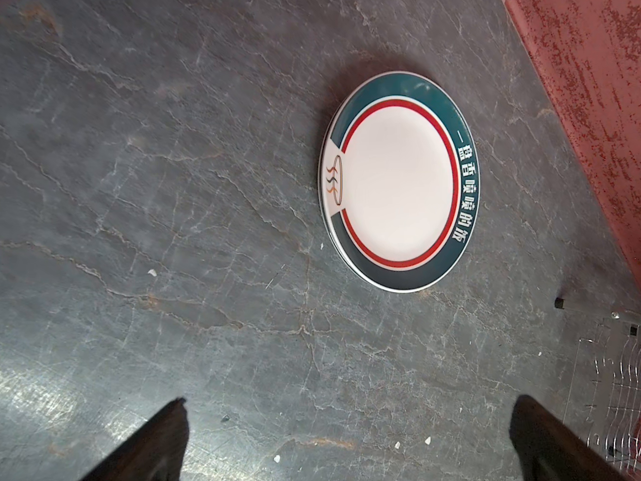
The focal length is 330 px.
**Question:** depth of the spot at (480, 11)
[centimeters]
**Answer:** Roughly 38.4 cm.

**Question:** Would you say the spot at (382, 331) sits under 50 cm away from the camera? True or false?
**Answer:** true

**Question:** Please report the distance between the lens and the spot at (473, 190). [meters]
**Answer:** I'd say 0.360 m.

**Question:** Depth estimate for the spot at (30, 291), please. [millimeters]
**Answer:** Maybe 226 mm.

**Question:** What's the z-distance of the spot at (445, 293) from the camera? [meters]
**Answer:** I'd say 0.388 m.

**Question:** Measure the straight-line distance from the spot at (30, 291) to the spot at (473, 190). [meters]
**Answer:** I'd say 0.391 m.

